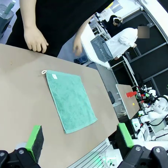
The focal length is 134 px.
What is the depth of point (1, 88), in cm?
43.2
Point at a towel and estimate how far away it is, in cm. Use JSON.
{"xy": [70, 101], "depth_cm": 73.4}
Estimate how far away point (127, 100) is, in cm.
212.9
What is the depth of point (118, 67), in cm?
399.6
